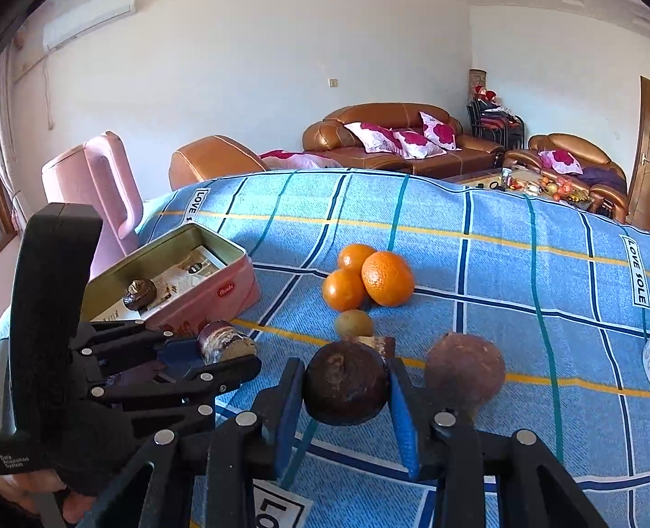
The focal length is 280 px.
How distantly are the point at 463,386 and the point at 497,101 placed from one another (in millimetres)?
4422

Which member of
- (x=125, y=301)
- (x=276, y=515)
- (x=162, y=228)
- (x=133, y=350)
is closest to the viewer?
(x=276, y=515)

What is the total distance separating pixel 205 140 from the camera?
1195mm

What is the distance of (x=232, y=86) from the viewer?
186.6cm

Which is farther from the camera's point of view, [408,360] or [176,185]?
[176,185]

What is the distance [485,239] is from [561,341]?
13.1cm

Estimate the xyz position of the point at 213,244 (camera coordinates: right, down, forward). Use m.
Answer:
(-0.130, -0.025, 0.309)

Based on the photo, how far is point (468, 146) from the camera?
8.750 feet

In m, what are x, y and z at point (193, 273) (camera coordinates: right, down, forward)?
(-0.155, 0.008, 0.302)

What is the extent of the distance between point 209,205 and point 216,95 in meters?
2.050

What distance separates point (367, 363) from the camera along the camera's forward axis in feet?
0.346

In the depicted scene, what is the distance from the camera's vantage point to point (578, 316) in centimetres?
17.8

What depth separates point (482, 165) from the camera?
2452mm

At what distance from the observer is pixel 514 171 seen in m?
1.682

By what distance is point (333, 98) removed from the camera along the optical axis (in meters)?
2.375

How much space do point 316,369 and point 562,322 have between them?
8.82 inches

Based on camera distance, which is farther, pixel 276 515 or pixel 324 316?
pixel 324 316

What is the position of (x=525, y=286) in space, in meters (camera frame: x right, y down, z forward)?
(0.194, 0.017, 0.221)

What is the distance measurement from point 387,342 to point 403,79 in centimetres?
340.9

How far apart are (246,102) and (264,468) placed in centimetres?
248.9

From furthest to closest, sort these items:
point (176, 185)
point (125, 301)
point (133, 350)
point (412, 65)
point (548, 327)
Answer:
point (412, 65) → point (176, 185) → point (125, 301) → point (548, 327) → point (133, 350)

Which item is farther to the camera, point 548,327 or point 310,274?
point 310,274

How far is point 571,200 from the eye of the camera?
121.3 cm
